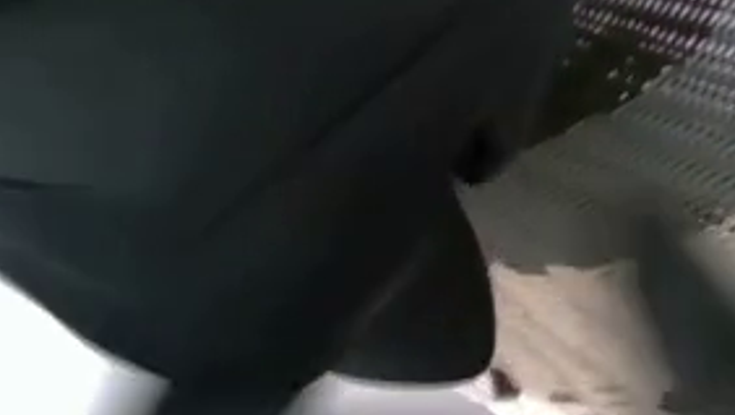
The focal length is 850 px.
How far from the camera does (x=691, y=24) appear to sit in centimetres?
57.1

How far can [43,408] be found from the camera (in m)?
0.648

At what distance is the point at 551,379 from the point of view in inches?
9.54

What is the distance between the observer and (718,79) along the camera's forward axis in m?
0.527

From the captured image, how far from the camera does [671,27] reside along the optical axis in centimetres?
58.0

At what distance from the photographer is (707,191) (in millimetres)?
433

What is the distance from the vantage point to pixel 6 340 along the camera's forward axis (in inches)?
24.41
